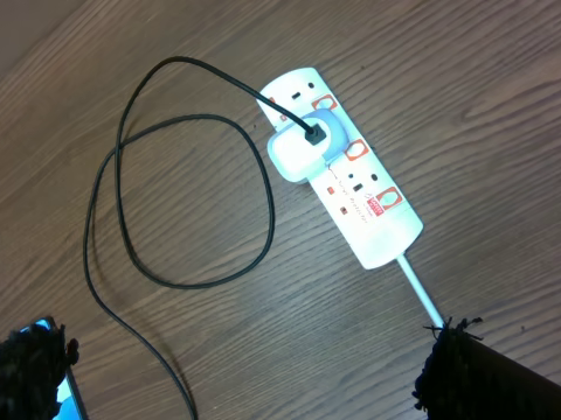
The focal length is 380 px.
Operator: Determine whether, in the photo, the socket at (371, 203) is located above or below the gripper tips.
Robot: above
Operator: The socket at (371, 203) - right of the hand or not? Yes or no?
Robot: yes
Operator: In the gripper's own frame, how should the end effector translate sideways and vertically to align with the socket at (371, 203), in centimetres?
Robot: right 10.8 centimetres; down 6.8 centimetres
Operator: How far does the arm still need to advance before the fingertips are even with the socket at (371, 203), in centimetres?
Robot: ~24.4 centimetres
